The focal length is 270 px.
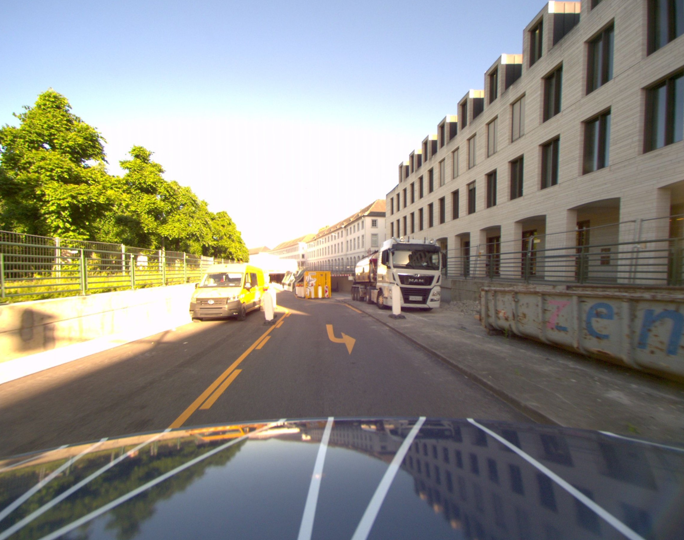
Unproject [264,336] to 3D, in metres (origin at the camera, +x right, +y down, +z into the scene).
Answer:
(-2.44, 2.10, 8.36)

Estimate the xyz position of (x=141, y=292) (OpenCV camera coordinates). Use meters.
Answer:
(-7.55, 0.84, 9.86)

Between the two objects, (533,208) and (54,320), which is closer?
(54,320)

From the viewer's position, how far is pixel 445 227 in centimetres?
2688

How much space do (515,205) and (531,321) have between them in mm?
15196

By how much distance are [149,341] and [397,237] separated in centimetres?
3566

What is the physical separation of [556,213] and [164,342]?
744 inches

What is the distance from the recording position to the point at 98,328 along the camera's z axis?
7.02 metres

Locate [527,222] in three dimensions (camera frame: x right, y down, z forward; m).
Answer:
(11.85, -3.01, 18.03)

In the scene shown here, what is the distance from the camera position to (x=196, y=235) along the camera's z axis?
27.2 metres

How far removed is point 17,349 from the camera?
5026 millimetres

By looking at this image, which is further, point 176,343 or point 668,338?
point 176,343

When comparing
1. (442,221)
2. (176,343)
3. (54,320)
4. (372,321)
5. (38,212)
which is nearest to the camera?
(54,320)

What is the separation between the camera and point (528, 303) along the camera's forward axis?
5.79 metres

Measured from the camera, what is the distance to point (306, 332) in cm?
881

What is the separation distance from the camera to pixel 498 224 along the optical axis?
19577 mm

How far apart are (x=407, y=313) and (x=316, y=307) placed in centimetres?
606

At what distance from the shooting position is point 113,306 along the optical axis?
7.63 metres

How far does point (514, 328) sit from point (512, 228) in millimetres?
14584

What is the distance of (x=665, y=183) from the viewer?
1059cm

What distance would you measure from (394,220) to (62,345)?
38.7m

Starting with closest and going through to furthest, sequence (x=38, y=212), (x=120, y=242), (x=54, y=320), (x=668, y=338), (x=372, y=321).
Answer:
(x=668, y=338)
(x=54, y=320)
(x=372, y=321)
(x=38, y=212)
(x=120, y=242)
